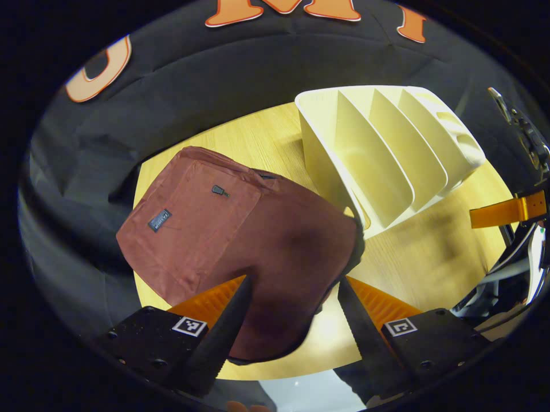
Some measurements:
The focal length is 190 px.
Estimate the camera's range to pixel [190, 219]. Give it in inches. Number only.
12.5

Which is nearest the camera out of pixel [226, 323] and pixel [221, 161]?
pixel [226, 323]

Guess how far the dark red schoolbag at [223, 234] is from the lens. Give it in inches. Number only.
11.9

For pixel [271, 103] and pixel [377, 266], which is farther from the camera?
pixel [271, 103]

Can you estimate how far the dark red schoolbag at [223, 234] is from pixel [271, 103]? Give it in inches. Number only.
18.4

